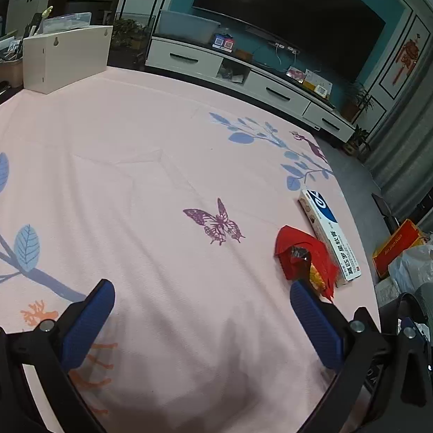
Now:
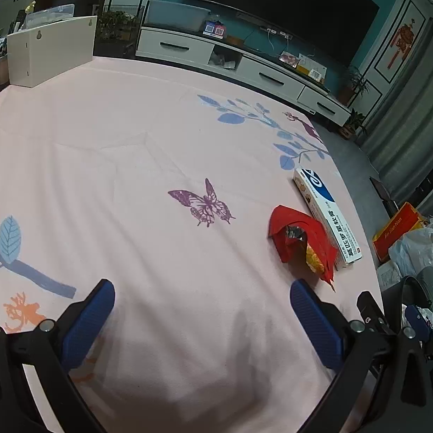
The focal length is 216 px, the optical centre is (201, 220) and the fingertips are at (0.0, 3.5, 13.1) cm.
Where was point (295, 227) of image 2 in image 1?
[300, 247]
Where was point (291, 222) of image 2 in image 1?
[297, 243]
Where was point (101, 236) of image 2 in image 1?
[119, 249]
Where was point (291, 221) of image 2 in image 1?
[296, 242]
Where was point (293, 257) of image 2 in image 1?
[297, 275]
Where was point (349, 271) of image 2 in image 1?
[348, 288]
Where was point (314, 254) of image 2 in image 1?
[317, 273]
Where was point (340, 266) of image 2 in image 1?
[340, 284]
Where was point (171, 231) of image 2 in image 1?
[186, 248]
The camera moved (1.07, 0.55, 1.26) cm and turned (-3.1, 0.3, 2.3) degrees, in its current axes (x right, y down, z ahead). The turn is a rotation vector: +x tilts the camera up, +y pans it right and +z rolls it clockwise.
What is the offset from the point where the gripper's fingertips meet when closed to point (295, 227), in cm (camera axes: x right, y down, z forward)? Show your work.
Same point in image 1: (300, 247)
Lens distortion: small
With the camera's turn undone = (300, 247) rotated by (3.1, -0.3, -2.3) degrees = (299, 231)
Disparity in x = 299 - 295 = 4 px, too small to triangulate
Depth by eye ≈ 16.7 cm
Right of the camera ≈ 7.8 cm
Down from the camera ≈ 0.5 cm
From the fingertips = (right, down, depth) - fingertips = (7.8, 0.5, 16.7) - (0.0, 3.5, 13.1) = (7.8, -3.0, 3.6) cm
Would the fingertips close on that exact spot? no
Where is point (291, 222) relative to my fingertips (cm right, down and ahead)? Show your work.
Same point in image 1: (297, 243)
Lens distortion: small
With the camera's turn undone = (297, 243) rotated by (3.1, -0.3, -2.3) degrees = (296, 227)
Disparity in x = 296 - 291 = 5 px, too small to triangulate
Depth by eye ≈ 17.4 cm
Right of the camera ≈ 7.7 cm
Down from the camera ≈ 0.2 cm
From the fingertips = (right, down, depth) - fingertips = (7.7, 0.2, 17.4) - (0.0, 3.5, 13.1) = (7.7, -3.3, 4.3) cm
Would the fingertips close on that exact spot? no
